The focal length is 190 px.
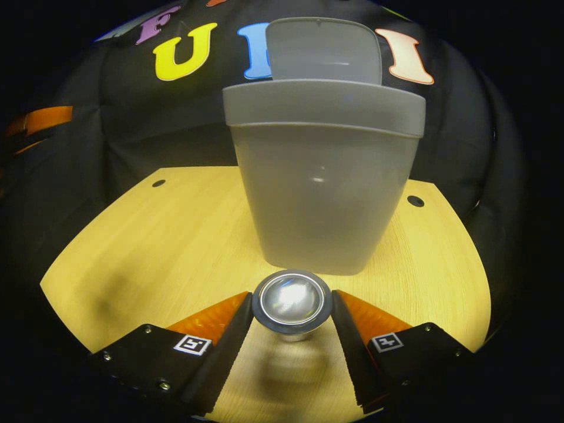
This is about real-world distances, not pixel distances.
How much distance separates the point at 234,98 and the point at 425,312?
0.416 meters

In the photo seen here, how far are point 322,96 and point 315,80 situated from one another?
0.018 m

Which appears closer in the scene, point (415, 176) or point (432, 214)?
point (432, 214)

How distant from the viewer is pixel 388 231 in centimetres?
36.6

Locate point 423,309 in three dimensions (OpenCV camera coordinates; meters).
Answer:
(0.233, 0.185, 0.203)

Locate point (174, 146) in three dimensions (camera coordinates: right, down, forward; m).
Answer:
(-0.442, -0.299, 0.631)

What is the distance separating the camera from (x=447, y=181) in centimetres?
50.0

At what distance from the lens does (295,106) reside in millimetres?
130

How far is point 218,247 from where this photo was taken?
0.346 m

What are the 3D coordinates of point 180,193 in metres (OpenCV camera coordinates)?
(-0.307, -0.062, 0.503)

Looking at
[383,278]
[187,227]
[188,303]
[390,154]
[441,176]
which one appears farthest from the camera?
[441,176]

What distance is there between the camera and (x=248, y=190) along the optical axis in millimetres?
214

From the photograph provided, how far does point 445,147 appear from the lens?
0.432 meters

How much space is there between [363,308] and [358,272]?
202mm

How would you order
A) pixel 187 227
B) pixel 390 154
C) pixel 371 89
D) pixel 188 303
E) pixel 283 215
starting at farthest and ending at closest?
pixel 187 227
pixel 188 303
pixel 283 215
pixel 390 154
pixel 371 89

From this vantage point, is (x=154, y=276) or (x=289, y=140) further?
(x=154, y=276)

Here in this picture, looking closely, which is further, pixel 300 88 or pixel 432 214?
pixel 432 214

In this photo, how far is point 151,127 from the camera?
57.1 centimetres

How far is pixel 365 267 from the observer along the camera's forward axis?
296 mm

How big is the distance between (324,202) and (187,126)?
0.659 metres

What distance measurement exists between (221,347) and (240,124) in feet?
0.610

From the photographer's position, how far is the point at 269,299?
111mm

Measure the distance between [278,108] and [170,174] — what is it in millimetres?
655
